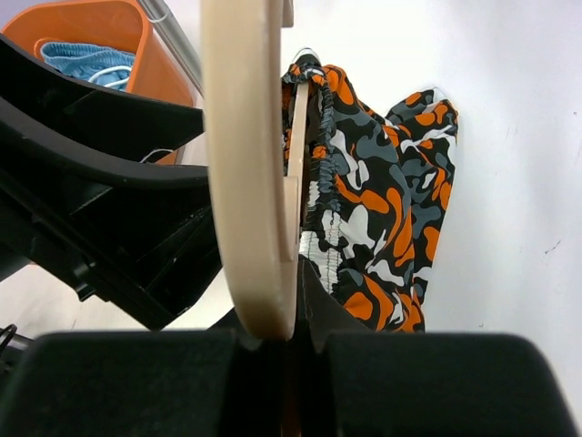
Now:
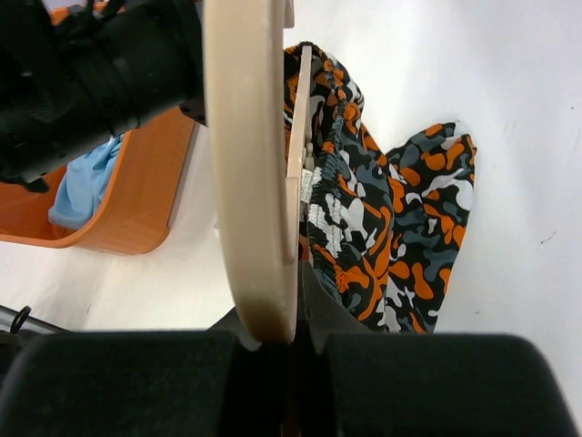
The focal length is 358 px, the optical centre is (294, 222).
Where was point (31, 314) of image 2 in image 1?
[17, 332]
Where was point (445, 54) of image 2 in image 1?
[443, 56]
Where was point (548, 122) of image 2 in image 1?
[551, 127]
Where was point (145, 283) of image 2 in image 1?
hidden
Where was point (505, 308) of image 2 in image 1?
[510, 320]
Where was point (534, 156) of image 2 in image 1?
[536, 162]
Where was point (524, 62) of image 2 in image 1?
[524, 64]
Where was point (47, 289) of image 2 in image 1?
[31, 305]
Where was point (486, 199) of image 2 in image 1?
[488, 208]
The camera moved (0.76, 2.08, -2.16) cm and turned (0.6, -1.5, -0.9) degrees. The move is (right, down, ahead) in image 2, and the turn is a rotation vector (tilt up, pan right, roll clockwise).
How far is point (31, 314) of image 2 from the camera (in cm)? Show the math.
Same point in image 1: (17, 332)
Lens distortion: small
Without the rotation = (17, 332) rotated by (-0.6, 1.5, 0.9) degrees = (29, 330)
Parallax in y = 330 - 314 = 16 px
Pixels from centre = 330 - 222 = 108 px
Depth = (focal length * move down - pixels from centre * move ahead) / parallax = (358 * 2.08 - 108 * (-2.16)) / 16 = (744.64 - (-233.28)) / 16 = 977.92 / 16 = 61.1 cm
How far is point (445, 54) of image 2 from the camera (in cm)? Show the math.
Same point in image 1: (443, 56)
Lens distortion: small
Without the rotation = (443, 56) rotated by (-0.6, 1.5, 0.9) degrees = (456, 61)
Parallax in x = 456 - 445 = 11 px
Pixels from centre = 456 - 294 = 162 px
Depth = (focal length * move right - pixels from centre * move ahead) / parallax = (358 * 0.76 - 162 * (-2.16)) / 11 = (272.08 - (-349.92)) / 11 = 622 / 11 = 56.5 cm
